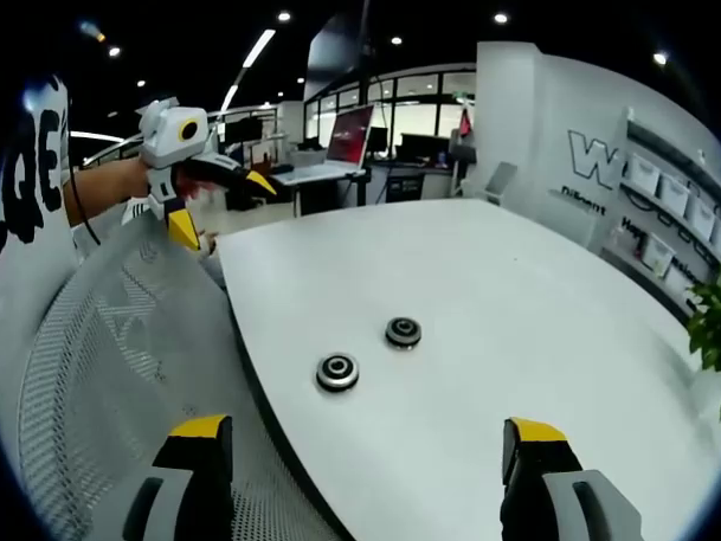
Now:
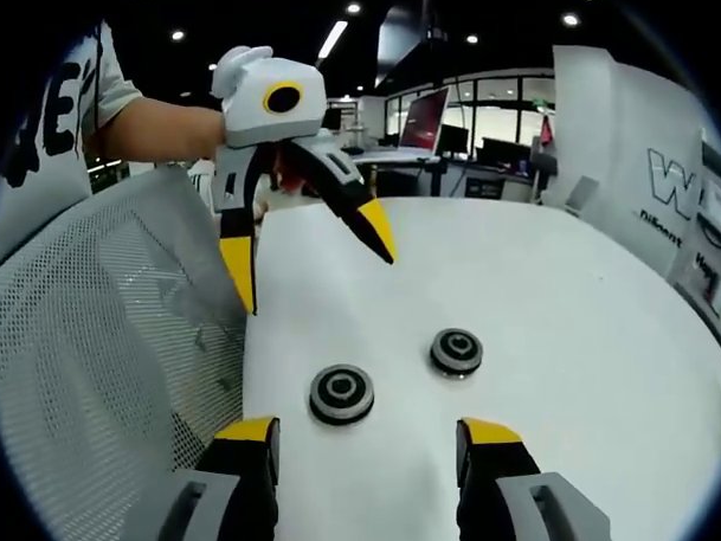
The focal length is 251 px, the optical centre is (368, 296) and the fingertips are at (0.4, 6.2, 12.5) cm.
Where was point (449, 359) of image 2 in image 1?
[399, 337]
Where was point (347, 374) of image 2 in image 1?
[340, 358]
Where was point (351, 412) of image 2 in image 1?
[347, 381]
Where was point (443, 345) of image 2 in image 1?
[393, 328]
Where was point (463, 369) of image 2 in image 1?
[410, 342]
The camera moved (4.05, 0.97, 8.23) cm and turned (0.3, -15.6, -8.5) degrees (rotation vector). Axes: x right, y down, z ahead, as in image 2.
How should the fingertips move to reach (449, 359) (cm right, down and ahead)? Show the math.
Match in image 1: (399, 337)
Lens distortion: too large to triangulate
Depth by eye ≈ 17.7 cm
Right of the camera ≈ 6.0 cm
Down from the camera ≈ 4.7 cm
From the fingertips = (right, down, depth) - fingertips = (6.0, 4.7, 17.7) - (0.4, 6.2, 12.5) = (5.6, -1.5, 5.2) cm
Between the fingers? no
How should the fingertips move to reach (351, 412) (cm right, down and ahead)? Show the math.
Match in image 1: (347, 381)
Lens distortion: small
Without the rotation = (347, 381) rotated by (-0.3, 15.6, 8.5) degrees = (403, 384)
Parallax in x = 403 - 351 = 52 px
Pixels from centre = 403 - 368 = 35 px
Depth = (focal length × move right - pixels from centre × move ahead) / parallax = (251 × 4.05 - 35 × 8.23) / 52 = (1016.55 - 288.05) / 52 = 728.5 / 52 = 14.0 cm
Right of the camera ≈ -1.1 cm
Down from the camera ≈ 7.0 cm
From the fingertips = (right, down, depth) - fingertips = (-1.1, 7.0, 14.0) - (0.4, 6.2, 12.5) = (-1.5, 0.8, 1.5) cm
Between the fingers? no
